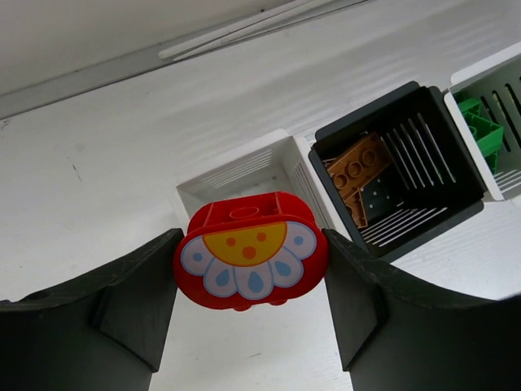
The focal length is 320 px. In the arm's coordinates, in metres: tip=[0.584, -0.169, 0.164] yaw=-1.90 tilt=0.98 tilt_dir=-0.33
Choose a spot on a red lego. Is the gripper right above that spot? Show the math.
Red lego: pixel (252, 250)
Where the gripper would land: (250, 234)
Offset right in the picture ≈ 0.002 m
Offset up in the picture ≈ -0.006 m
Picture right, in the arm's axes = (cos(yaw), sin(yaw)) = (cos(-1.90), sin(-1.90)) = (-0.323, -0.946)
Picture up, in the arm's axes = (-sin(yaw), cos(yaw)) = (0.946, -0.323)
Move = offset right * picture right + offset up * picture up = 0.002 * (-0.323, -0.946) + (-0.006) * (0.946, -0.323) = (-0.006, 0.000) m
Goal = tip + move = (0.584, -0.169) + (-0.006, 0.000) = (0.578, -0.169) m
Length of the move = sqrt((-0.006)^2 + 0.000^2) = 0.006 m
Lined up (within 0.02 m)? 0.006 < 0.02, so yes
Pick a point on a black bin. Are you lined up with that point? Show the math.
Black bin: pixel (429, 189)
Where the gripper would land: (250, 234)
Offset right in the picture ≈ 0.129 m
Offset up in the picture ≈ 0.031 m
Picture right, in the arm's axes = (cos(yaw), sin(yaw)) = (cos(-1.90), sin(-1.90)) = (-0.323, -0.946)
Picture up, in the arm's axes = (-sin(yaw), cos(yaw)) = (0.946, -0.323)
Move = offset right * picture right + offset up * picture up = 0.129 * (-0.323, -0.946) + 0.031 * (0.946, -0.323) = (-0.012, -0.132) m
Goal = tip + move = (0.584, -0.169) + (-0.012, -0.132) = (0.572, -0.301) m
Length of the move = sqrt((-0.012)^2 + (-0.132)^2) = 0.133 m
Lined up (within 0.02 m)? 0.133 >= 0.02, so no
